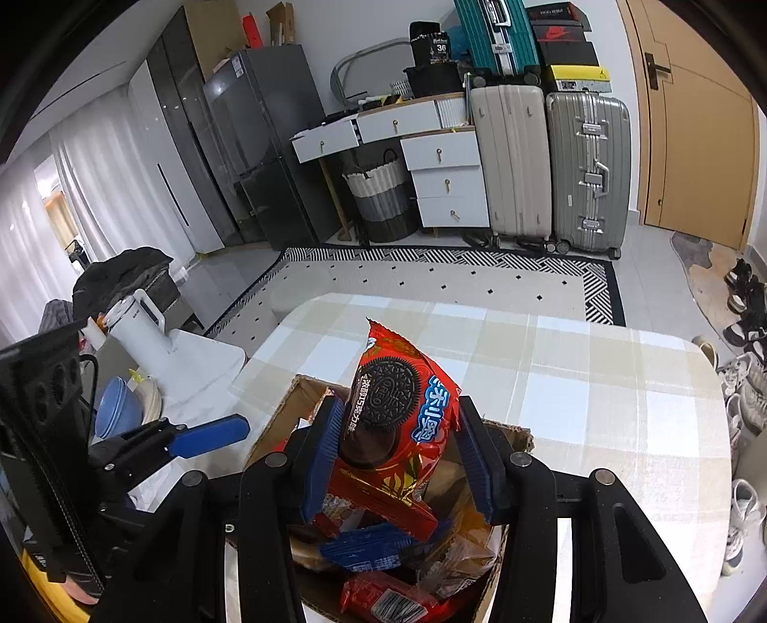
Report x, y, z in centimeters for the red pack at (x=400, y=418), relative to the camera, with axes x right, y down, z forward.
0.2, 3.3, 10.9
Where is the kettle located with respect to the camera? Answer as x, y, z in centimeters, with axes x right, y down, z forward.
-85.5, 2.8, 74.5
